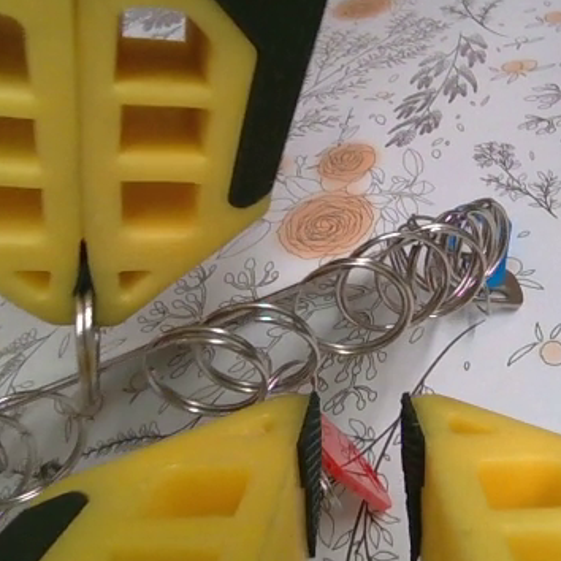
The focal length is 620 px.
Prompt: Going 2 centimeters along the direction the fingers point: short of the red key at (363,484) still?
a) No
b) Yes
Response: b

